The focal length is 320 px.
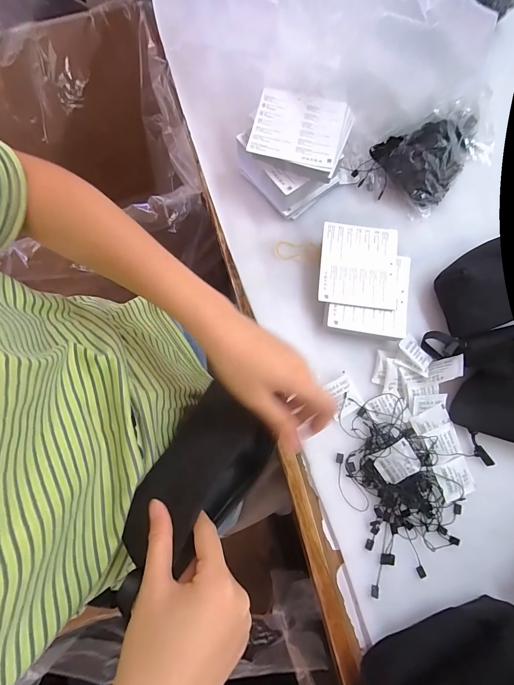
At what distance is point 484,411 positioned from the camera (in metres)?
0.35

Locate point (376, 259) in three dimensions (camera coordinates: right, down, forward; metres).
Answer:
(0.142, -0.099, 0.377)

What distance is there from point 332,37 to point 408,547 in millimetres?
553

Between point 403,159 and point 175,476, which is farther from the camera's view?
point 403,159

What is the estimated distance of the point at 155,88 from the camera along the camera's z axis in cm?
67.1

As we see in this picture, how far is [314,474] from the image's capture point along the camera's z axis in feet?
1.15

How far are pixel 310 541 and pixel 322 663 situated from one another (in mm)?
262

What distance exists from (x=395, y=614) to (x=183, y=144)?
32.11 inches

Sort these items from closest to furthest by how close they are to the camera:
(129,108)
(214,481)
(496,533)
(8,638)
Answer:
(8,638) < (214,481) < (496,533) < (129,108)

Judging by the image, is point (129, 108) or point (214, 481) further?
point (129, 108)

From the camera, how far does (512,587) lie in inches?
12.85

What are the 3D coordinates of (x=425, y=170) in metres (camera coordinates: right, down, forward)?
(0.205, -0.209, 0.385)

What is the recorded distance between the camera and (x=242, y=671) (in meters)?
0.46

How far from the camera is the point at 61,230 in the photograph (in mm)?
258

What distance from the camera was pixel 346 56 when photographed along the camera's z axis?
13.70 inches

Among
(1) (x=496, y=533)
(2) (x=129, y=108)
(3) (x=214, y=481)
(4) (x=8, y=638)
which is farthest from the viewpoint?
(2) (x=129, y=108)

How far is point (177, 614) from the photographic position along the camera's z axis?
0.639 feet

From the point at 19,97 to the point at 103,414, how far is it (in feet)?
2.69

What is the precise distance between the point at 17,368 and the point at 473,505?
0.47 metres

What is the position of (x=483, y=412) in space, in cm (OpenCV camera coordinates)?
(24.9, 7.7, 34.8)

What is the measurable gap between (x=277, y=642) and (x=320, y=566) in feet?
0.79

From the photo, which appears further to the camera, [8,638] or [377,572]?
[377,572]

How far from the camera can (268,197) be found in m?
0.40
